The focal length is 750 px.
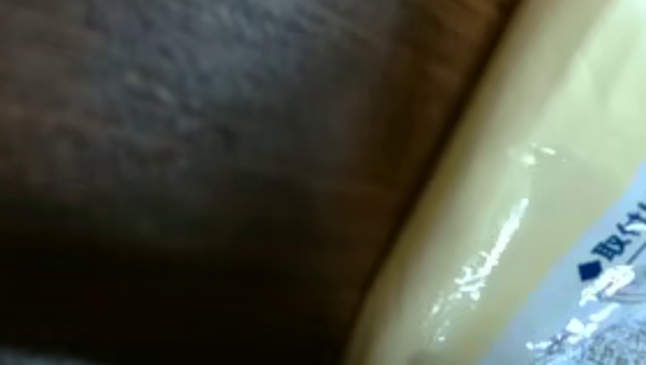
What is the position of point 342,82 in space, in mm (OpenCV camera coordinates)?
(2, -10, 72)

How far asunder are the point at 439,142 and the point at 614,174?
0.076 ft

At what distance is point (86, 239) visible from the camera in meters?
0.062

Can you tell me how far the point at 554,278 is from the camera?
0.304 feet

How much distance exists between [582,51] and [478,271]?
0.092ft

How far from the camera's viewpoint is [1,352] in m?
0.063

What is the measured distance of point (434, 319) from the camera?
87 mm

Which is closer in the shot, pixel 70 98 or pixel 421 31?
pixel 70 98

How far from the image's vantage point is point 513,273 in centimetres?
9.0

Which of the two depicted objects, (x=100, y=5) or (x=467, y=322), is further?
(x=467, y=322)

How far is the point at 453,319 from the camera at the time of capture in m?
0.088

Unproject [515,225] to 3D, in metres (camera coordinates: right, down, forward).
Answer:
(0.023, 0.005, 0.088)

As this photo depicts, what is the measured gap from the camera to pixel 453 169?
0.284 feet

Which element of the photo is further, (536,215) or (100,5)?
(536,215)

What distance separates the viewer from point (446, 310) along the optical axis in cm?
8.7

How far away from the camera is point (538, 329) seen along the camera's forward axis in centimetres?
9.4

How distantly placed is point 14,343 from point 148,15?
29 mm

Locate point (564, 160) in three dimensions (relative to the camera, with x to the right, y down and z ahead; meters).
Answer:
(0.029, -0.003, 0.087)

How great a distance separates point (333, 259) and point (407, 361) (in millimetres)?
15
